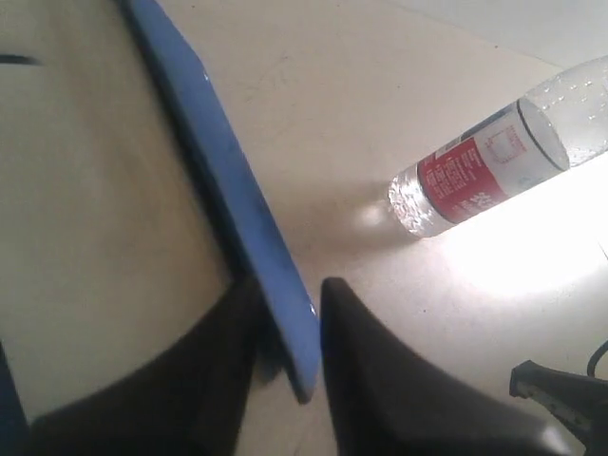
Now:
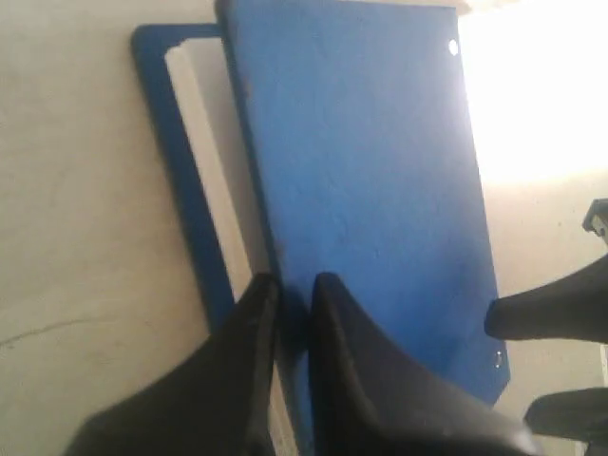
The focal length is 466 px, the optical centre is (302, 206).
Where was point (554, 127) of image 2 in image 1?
[524, 295]
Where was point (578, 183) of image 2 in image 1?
[566, 336]
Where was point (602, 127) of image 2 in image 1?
[577, 280]
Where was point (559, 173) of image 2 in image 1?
[541, 332]
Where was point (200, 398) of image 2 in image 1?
on the gripper
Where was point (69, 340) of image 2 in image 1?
out of view
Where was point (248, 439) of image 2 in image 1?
on the gripper
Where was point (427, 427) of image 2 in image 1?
on the gripper
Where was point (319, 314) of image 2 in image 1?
on the gripper
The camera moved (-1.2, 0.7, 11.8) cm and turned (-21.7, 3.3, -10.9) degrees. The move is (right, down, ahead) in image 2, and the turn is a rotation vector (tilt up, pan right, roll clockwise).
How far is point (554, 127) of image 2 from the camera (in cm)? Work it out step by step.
Same point in image 1: (524, 295)
Lens distortion: small
Corrected for the turn = (524, 295) rotated by (21.7, -3.3, 10.9) degrees = (485, 154)
Shift in x = 485 − 554 = -69 px
Pixels from centre = 485 − 302 = 183 px
Depth = (focal length × move right − pixels from centre × move ahead) / shift = (466 × (-1.2) − 183 × 11.8) / (-69) = (-559.2 − 2159.4) / (-69) = -2718.6 / (-69) = 39.4 cm
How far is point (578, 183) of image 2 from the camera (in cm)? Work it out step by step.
Same point in image 1: (566, 336)
Lens distortion: small
Corrected for the turn = (566, 336) rotated by (21.7, -3.3, 10.9) degrees = (509, 197)
Shift in x = 509 − 578 = -69 px
Pixels from centre = 509 − 302 = 207 px
Depth = (focal length × move right − pixels from centre × move ahead) / shift = (466 × (-1.2) − 207 × 11.8) / (-69) = (-559.2 − 2442.6) / (-69) = -3001.8 / (-69) = 43.5 cm
